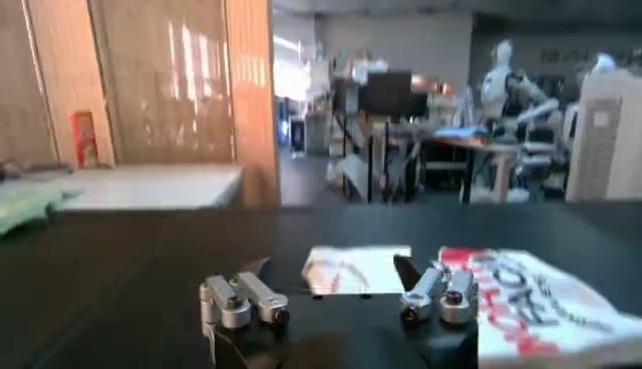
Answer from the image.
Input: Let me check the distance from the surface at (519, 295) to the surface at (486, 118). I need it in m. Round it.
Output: About 3.10 m
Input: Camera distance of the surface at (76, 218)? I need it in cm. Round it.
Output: About 68 cm
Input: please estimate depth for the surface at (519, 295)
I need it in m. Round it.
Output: About 0.36 m
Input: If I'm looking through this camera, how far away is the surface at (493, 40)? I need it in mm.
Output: About 6603 mm
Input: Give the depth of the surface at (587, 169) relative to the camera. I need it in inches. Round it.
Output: About 59 in
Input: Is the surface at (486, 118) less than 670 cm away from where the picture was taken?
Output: Yes
